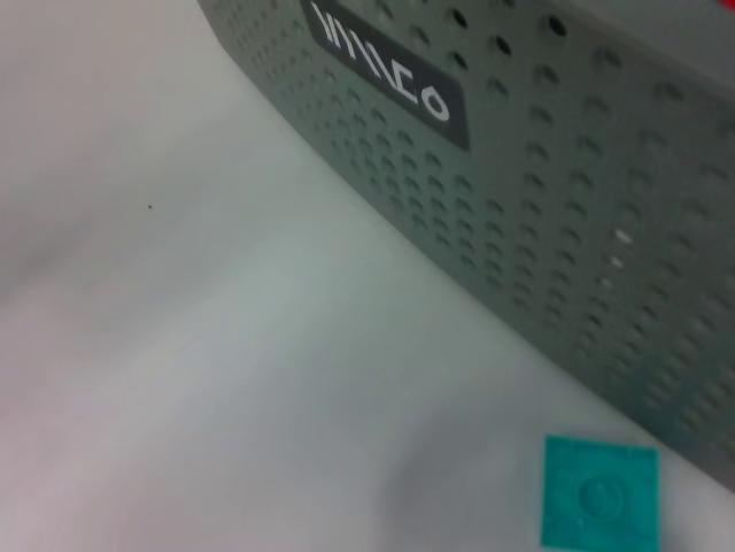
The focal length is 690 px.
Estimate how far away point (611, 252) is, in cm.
13.8
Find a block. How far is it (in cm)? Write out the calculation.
Pixel: (600, 493)
Edges: (543, 492), (660, 497)
Size in the image = √((660 - 543)² + (497 - 492)²) = 117 px
True size ≈ 3.1 cm
Depth = focal length × true size / size in the image = 690 × 3.1 / 117 = 18.3 cm
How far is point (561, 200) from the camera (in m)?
0.138
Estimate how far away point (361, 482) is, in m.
0.219
